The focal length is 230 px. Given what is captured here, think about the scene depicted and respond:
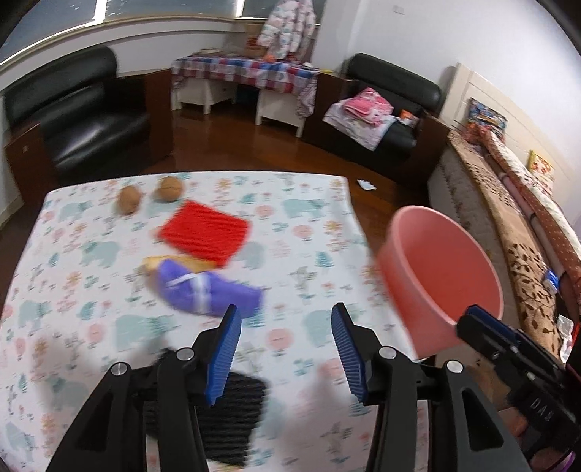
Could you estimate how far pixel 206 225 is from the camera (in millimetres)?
250

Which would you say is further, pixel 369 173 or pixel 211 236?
pixel 369 173

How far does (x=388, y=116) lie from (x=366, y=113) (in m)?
0.200

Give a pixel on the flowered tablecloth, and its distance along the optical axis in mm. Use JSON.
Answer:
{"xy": [301, 236], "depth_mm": 288}

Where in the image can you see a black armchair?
(88, 122)

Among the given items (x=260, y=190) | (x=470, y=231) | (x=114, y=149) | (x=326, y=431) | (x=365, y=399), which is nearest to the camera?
(x=365, y=399)

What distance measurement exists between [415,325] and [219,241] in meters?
0.238

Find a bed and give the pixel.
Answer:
[525,205]

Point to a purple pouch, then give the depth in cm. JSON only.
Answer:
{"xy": [206, 290], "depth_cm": 18.5}

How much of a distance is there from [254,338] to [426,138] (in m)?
1.501

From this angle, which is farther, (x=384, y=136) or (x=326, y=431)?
(x=384, y=136)

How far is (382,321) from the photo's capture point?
0.722 feet

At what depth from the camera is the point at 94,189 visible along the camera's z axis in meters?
0.264

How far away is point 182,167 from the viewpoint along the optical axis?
3.845 feet

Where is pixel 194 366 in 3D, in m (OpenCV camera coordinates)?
(-0.034, 0.045, 0.067)

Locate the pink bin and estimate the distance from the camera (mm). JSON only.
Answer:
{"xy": [437, 281], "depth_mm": 376}

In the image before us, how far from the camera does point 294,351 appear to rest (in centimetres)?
19.1

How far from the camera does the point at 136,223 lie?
248mm

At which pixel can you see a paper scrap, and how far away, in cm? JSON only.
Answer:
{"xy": [366, 185], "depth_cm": 135.1}

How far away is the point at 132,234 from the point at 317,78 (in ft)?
4.864

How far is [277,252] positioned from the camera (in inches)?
10.40

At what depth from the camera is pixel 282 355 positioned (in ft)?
0.611

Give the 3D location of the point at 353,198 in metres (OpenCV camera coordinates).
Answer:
(0.338, -0.205, 1.229)
